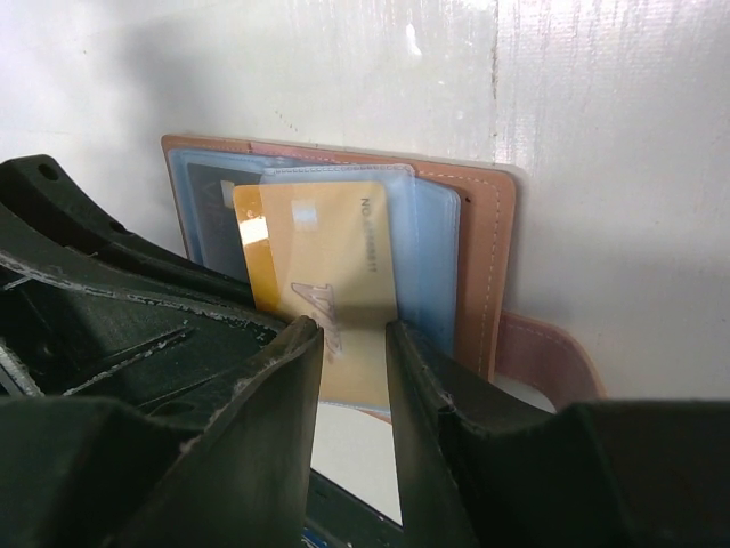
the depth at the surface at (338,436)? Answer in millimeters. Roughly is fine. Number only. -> 212
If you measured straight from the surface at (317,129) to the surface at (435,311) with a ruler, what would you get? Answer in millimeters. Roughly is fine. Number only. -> 71
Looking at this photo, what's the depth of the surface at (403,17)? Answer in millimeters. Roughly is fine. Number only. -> 117
